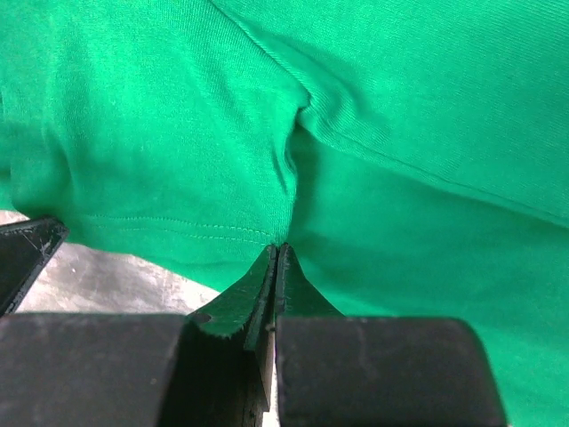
Pixel (35,207) has a depth from the camera of 18.8 cm.
In this image, the depth of pixel (484,118) is roughly 11.4 cm.
Pixel (372,44) sits 11.6 cm from the camera.
